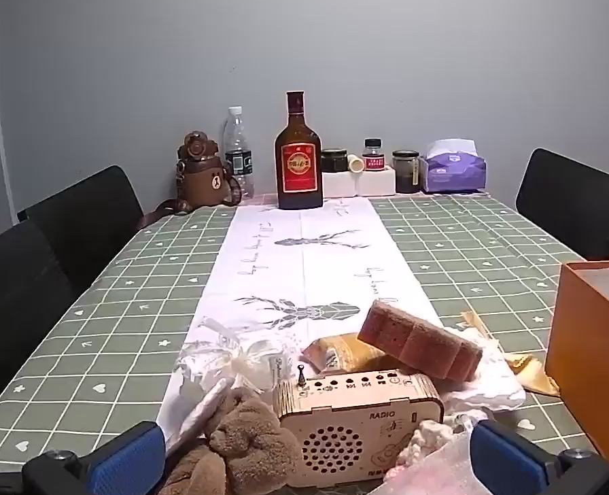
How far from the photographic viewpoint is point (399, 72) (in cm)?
118.7

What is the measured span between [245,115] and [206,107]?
9.7cm

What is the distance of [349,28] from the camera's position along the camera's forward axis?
1.151 meters

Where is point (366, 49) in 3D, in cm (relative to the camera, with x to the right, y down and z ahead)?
(14.6, -48.4, 116.8)

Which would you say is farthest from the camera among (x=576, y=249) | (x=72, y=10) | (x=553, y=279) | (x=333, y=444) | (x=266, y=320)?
(x=72, y=10)

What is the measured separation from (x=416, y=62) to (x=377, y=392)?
1042 mm

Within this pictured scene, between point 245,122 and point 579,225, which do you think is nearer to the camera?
point 579,225

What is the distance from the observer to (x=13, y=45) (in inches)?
43.89

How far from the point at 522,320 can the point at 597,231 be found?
0.351 meters

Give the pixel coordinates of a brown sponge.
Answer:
(417, 341)

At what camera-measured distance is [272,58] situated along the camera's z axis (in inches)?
45.93

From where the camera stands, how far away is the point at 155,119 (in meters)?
1.197

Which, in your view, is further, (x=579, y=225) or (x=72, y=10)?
(x=72, y=10)

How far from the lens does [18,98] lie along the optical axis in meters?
1.162

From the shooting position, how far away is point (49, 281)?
658 millimetres

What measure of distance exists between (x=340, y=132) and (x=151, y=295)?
2.311 feet

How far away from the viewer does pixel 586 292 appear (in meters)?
0.377

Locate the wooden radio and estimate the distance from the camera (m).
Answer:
(359, 430), 0.324 m

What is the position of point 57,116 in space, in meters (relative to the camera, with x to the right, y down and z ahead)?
(-0.639, -0.354, 1.182)

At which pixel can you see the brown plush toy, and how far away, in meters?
[213,477], 0.258 meters
